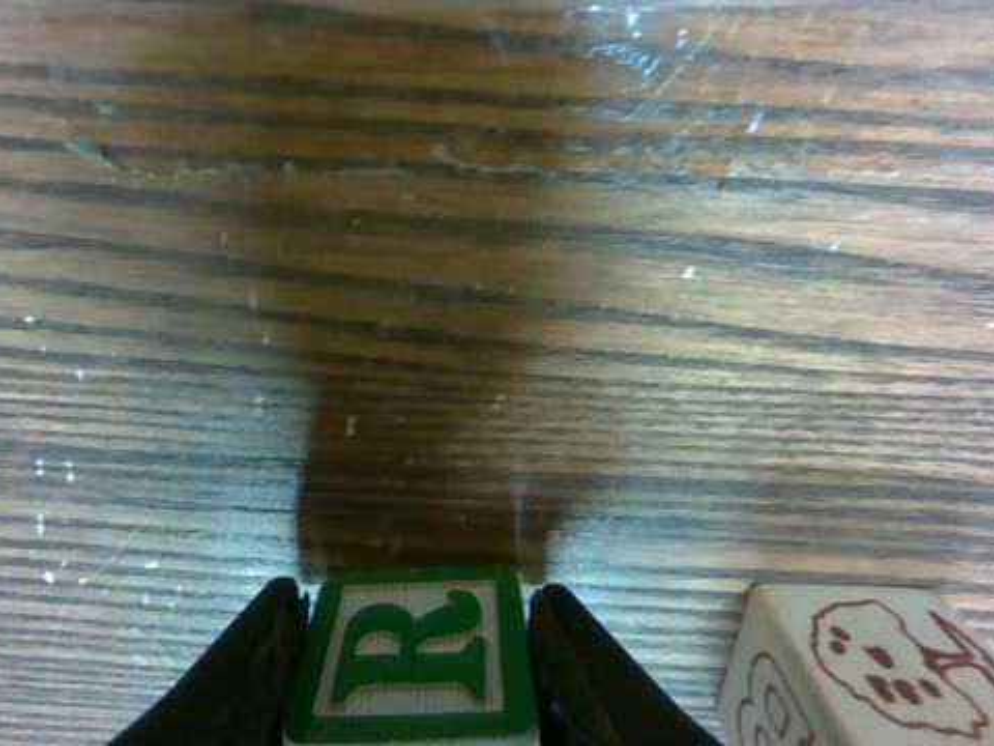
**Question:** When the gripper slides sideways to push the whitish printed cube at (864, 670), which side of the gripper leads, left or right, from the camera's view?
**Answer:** right

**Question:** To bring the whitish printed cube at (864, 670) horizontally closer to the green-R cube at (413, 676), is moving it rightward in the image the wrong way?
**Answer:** yes

